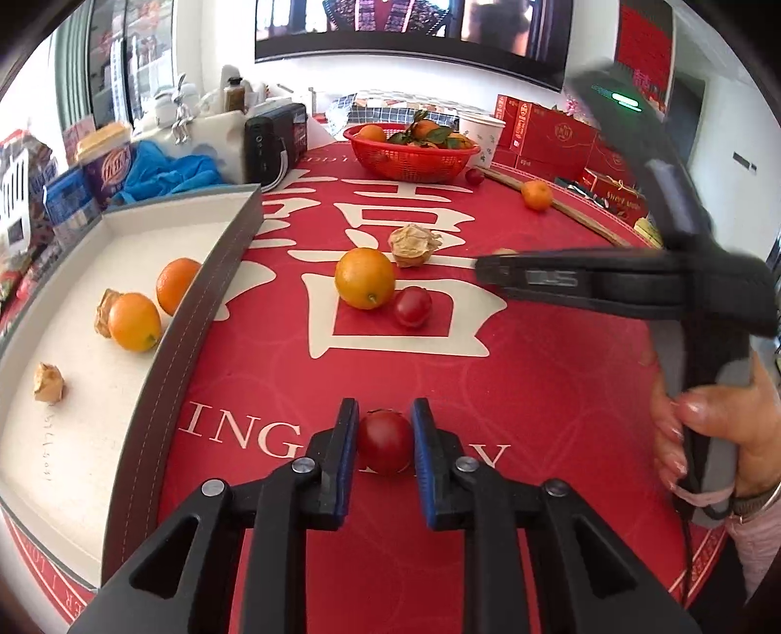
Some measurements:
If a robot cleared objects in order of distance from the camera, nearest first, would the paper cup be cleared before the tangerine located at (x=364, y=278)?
no
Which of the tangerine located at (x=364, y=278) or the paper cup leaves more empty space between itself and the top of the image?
the tangerine
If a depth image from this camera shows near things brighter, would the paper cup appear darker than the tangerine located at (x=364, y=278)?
yes
